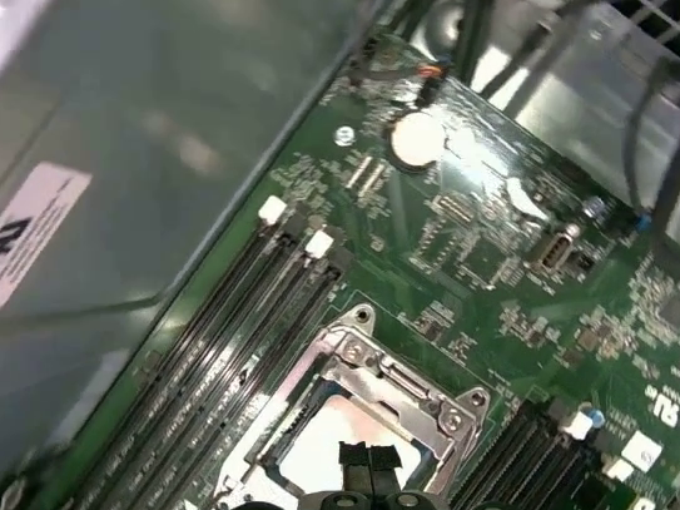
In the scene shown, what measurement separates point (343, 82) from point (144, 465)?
0.170 meters

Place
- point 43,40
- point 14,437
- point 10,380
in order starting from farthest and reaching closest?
1. point 14,437
2. point 10,380
3. point 43,40

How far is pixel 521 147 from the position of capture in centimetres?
19.7

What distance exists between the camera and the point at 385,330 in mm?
195

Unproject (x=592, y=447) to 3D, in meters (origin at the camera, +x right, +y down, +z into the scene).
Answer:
(0.094, 0.072, 0.180)

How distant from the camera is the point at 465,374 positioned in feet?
0.639

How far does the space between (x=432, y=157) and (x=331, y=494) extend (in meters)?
0.125

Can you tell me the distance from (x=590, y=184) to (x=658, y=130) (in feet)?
0.151

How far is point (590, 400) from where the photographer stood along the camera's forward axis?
195mm

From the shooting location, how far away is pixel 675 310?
0.196 meters

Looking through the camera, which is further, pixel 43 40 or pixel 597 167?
pixel 597 167

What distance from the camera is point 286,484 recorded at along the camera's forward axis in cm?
18.7

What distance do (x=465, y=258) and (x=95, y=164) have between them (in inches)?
5.59

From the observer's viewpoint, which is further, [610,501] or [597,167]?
[597,167]

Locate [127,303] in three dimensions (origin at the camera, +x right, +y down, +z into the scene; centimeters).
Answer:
(-6.8, 1.6, 15.6)

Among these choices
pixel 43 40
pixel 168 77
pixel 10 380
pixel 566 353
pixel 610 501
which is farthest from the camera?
pixel 566 353

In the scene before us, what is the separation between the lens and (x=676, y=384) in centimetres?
19.5

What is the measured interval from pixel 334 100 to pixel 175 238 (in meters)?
0.083

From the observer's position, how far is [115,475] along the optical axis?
0.628 ft

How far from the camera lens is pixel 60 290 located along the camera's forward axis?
0.110 metres

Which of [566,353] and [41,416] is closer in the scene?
[41,416]

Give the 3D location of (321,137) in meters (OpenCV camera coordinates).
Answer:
(-0.007, -0.046, 0.196)

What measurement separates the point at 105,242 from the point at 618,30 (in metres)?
0.214
